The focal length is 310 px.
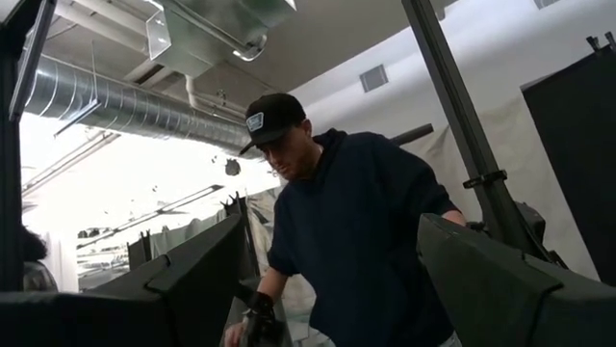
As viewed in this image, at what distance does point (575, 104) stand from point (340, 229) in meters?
1.551

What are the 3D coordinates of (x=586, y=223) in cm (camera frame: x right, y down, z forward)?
(135.6, 23.0, 151.3)

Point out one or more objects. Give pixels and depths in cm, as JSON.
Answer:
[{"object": "dark hoodie", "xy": [361, 242], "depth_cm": 71.2}, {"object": "ceiling duct", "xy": [116, 104], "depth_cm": 281.4}]

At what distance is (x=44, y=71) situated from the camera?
2353mm

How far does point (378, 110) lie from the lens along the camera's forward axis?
2.929m

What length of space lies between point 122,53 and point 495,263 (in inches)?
135.58

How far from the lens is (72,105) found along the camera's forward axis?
261.2 cm

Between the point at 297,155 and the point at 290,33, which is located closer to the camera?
the point at 297,155

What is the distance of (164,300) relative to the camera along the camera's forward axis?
5.6 cm

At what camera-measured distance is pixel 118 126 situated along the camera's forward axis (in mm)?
2972

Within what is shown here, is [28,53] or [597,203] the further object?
[597,203]

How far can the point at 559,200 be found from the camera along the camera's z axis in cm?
161.4

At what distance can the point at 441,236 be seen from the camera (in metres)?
0.092

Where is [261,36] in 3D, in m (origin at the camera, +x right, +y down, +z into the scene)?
(-0.327, -0.936, 2.078)

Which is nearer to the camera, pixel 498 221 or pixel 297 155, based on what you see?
pixel 498 221

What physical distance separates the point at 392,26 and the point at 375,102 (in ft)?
2.225

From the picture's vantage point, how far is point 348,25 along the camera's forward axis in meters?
2.666

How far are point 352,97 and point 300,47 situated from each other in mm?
693
